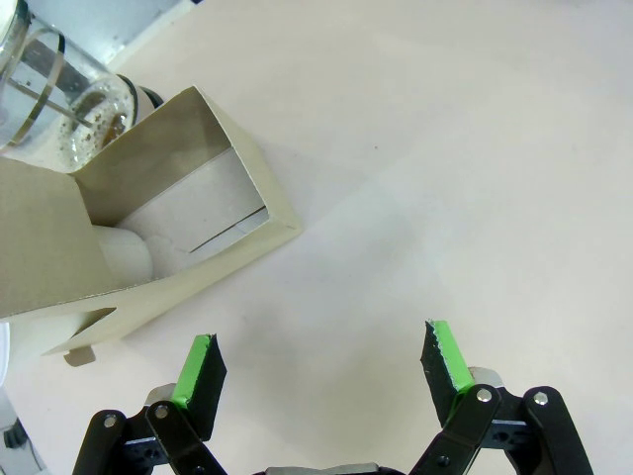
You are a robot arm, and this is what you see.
[INFO] Euclidean pixel 602,221–the carrier at 167,223: 33.8 cm.
[INFO] Euclidean pixel 436,284–pixel 342,223: 7.6 cm.
[INFO] Euclidean pixel 435,234–pixel 288,82: 15.6 cm.
[INFO] Euclidean pixel 531,145–pixel 496,289: 11.0 cm.
